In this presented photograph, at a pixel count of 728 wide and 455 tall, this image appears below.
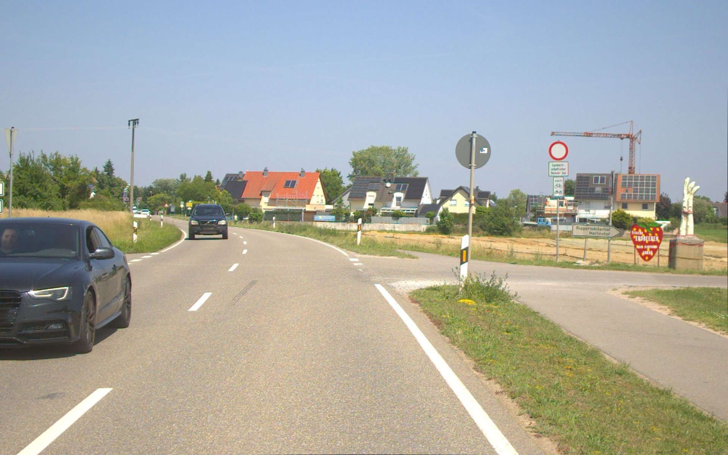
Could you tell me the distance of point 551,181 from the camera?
38.1 m

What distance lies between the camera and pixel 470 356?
13492 mm

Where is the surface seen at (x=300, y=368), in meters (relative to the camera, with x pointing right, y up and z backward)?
(-0.58, -1.36, -12.21)

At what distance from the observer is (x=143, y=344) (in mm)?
14161

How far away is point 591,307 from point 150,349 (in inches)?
414

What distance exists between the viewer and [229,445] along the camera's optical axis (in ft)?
27.2

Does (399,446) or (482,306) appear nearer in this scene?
(399,446)

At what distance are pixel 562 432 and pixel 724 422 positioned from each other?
2.20 meters

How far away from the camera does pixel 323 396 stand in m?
10.5

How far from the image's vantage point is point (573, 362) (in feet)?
43.9

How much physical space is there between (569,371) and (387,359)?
1.81 metres

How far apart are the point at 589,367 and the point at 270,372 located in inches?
135

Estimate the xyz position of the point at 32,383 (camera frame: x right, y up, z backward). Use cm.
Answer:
(-280, -136, -1107)

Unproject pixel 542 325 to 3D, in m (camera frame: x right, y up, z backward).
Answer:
(2.47, -1.39, -17.81)

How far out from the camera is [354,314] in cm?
1823

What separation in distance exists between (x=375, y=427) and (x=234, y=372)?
3.21 metres

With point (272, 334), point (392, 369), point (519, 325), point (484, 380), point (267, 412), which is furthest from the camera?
point (519, 325)

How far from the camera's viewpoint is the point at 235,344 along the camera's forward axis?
14.3 m

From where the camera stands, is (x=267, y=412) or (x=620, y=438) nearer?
(x=620, y=438)

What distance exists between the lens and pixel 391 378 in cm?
1151

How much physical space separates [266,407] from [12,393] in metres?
2.15

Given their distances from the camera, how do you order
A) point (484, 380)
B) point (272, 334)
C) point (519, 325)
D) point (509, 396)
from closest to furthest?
point (509, 396)
point (484, 380)
point (272, 334)
point (519, 325)
